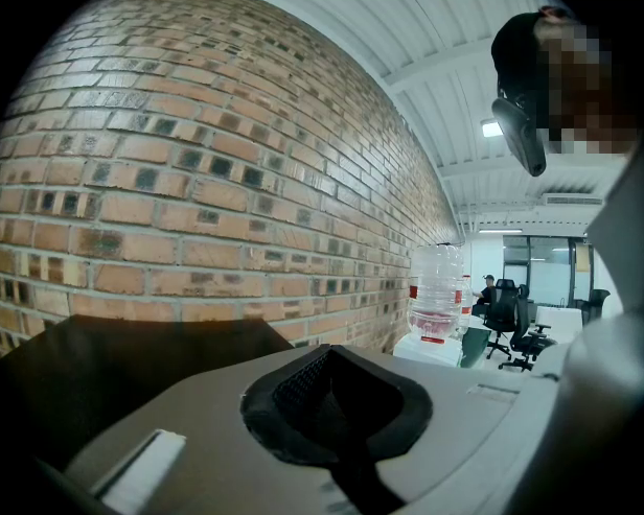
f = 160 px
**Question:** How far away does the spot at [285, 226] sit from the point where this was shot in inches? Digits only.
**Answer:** 15.0

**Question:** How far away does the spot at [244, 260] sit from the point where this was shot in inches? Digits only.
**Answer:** 12.5

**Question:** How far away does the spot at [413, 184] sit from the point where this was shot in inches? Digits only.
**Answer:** 38.5

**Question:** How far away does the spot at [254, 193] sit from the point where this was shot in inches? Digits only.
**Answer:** 12.9

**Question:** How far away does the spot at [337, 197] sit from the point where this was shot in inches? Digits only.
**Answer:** 19.3

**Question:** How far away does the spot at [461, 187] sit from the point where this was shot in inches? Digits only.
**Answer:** 90.6

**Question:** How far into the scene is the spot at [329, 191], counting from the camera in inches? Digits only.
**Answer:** 18.5

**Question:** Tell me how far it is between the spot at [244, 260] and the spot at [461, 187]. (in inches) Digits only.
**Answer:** 147.5

